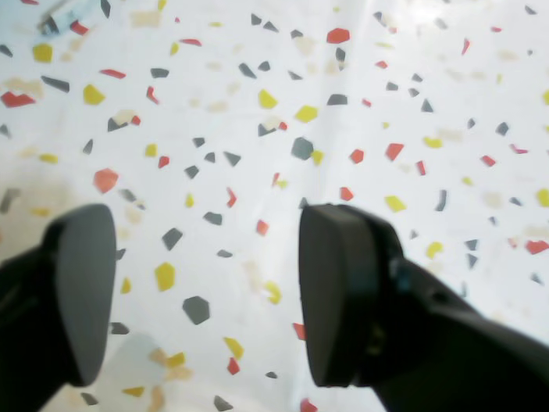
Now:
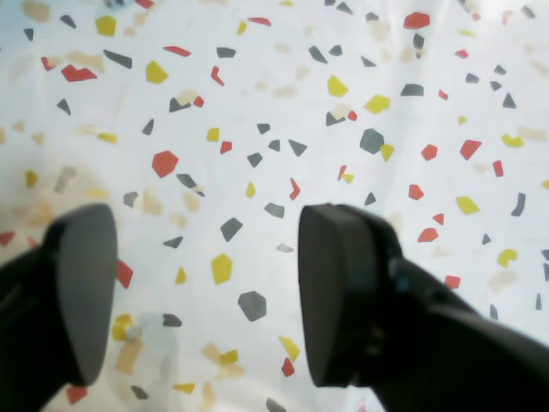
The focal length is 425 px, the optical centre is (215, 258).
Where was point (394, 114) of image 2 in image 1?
[322, 123]
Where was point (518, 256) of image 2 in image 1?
[444, 248]
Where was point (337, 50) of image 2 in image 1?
[265, 66]
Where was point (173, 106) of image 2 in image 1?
[111, 126]
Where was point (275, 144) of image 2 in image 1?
[210, 156]
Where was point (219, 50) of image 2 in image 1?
[153, 71]
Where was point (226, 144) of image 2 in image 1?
[164, 158]
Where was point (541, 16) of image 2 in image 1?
[453, 26]
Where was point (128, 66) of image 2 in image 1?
[65, 90]
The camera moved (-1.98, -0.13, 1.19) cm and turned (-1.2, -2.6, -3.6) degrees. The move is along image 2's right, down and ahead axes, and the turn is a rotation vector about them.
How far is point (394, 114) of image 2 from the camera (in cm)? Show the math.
Match in image 1: (322, 123)
Lens distortion: small
With the camera's turn undone = (322, 123) rotated by (1.2, 2.6, 3.6) degrees = (352, 119)
Shift in x = 352 − 394 = -42 px
Pixels from centre = 352 − 215 = 137 px
Depth = (focal length × move right − pixels from centre × move ahead) / shift = (425 × (-1.98) − 137 × 1.19) / (-42) = (-841.5 − 163.03) / (-42) = -1004.53 / (-42) = 23.9 cm
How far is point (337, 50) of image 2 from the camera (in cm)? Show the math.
Match in image 1: (265, 66)
Lens distortion: small
With the camera's turn undone = (265, 66) rotated by (1.2, 2.6, 3.6) degrees = (298, 58)
Shift in x = 298 − 337 = -39 px
Pixels from centre = 298 − 215 = 83 px
Depth = (focal length × move right − pixels from centre × move ahead) / shift = (425 × (-1.98) − 83 × 1.19) / (-39) = (-841.5 − 98.77) / (-39) = -940.27 / (-39) = 24.1 cm
